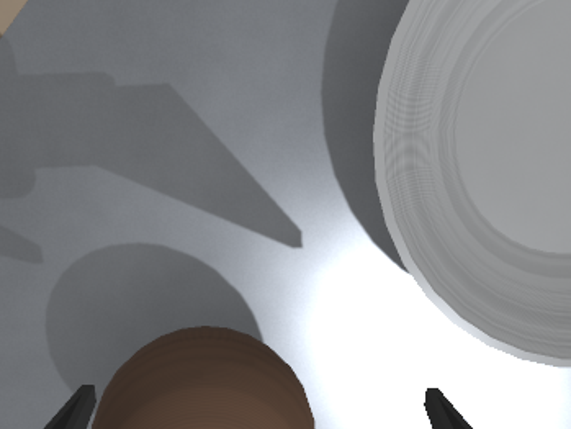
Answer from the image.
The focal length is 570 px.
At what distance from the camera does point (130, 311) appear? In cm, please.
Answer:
19.2 cm
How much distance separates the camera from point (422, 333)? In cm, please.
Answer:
20.8 cm
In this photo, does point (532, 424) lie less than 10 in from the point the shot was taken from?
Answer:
yes
